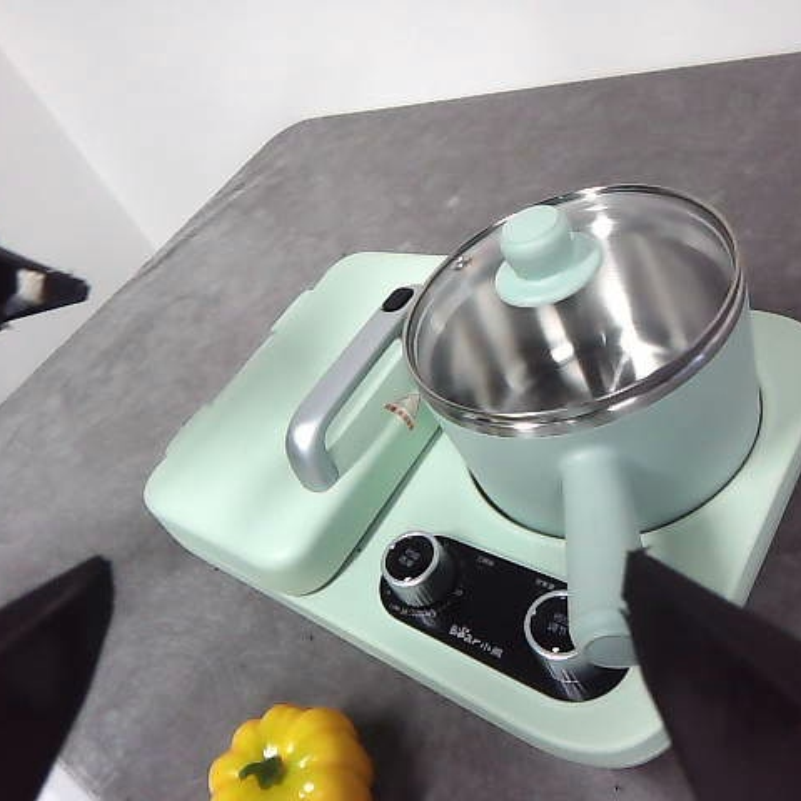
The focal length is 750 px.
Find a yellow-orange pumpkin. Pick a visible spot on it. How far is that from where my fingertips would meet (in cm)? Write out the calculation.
Where the fingertips would meet: at (373, 578), depth ~ 12.3 cm
Yellow-orange pumpkin: at (291, 755), depth ~ 36.1 cm
Ahead = object depth - fingertip depth = 36.1 - 12.3 = 23.8 cm
Right of the fingertips ~ -3.7 cm
Down from the fingertips ~ 14.1 cm
Straight-line distance = sqrt(ahead**2 + right**2 + down**2) = sqrt(23.8**2 + (-3.7)**2 + 14.1**2) = 27.9 cm
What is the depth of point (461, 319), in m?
0.40
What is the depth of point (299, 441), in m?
0.41
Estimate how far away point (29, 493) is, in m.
0.73
